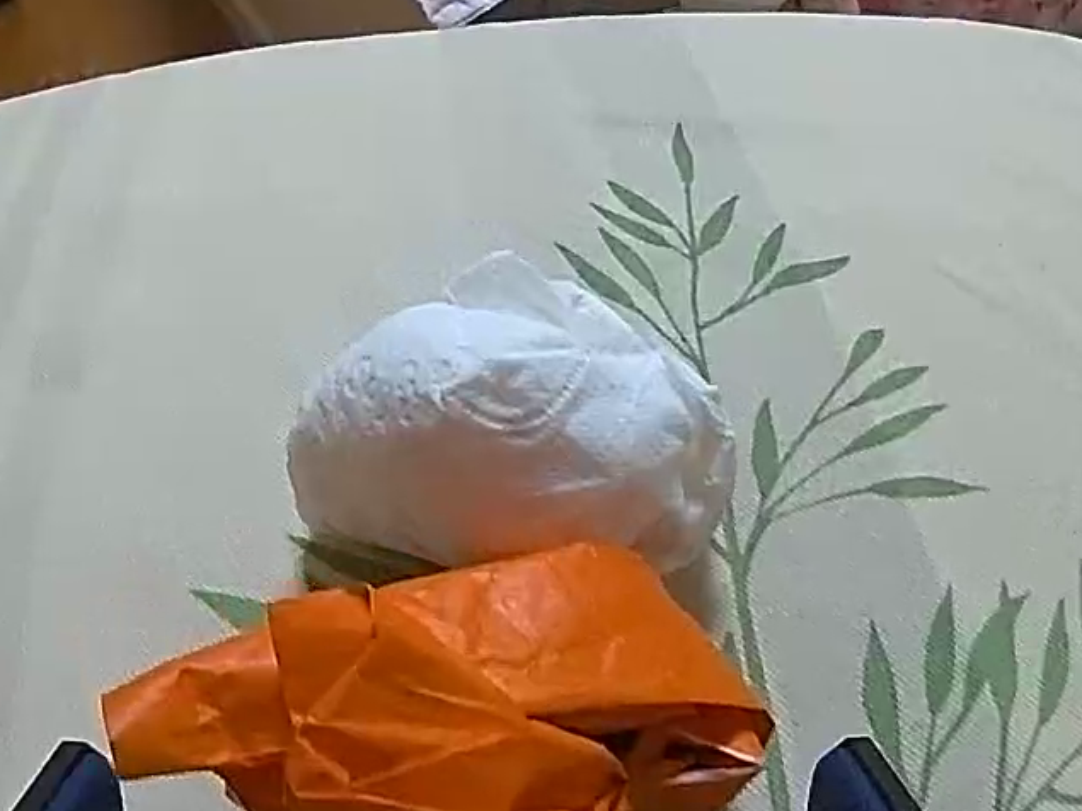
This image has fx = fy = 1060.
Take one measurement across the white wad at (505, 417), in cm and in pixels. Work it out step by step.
Physical span ≈ 5.6 cm
Edges: (324, 369), (734, 479)
Apparent span = √((734 − 324)² + (479 − 369)²) = 424 px
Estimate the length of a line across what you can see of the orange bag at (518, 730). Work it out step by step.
Physical span ≈ 5.8 cm
Edges: (225, 786), (753, 686)
Apparent span = √((753 − 225)² + (786 − 686)²) = 537 px
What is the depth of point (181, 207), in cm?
22.3
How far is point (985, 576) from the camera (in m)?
0.148
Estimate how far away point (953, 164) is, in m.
0.223
